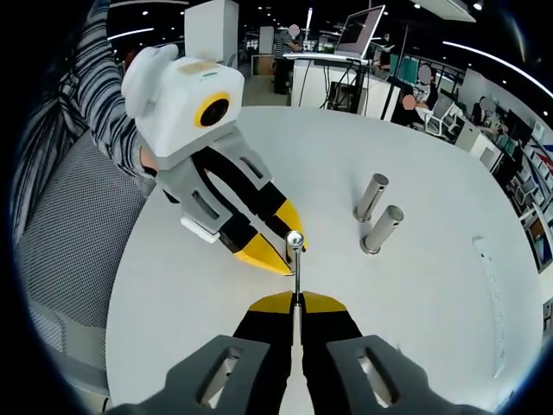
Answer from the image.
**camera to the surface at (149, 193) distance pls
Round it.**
about 25 cm

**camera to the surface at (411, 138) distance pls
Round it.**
about 42 cm

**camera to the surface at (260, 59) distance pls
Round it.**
about 335 cm

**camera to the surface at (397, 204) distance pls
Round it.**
about 25 cm

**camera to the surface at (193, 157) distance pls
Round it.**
about 13 cm

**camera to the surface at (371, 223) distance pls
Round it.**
about 22 cm

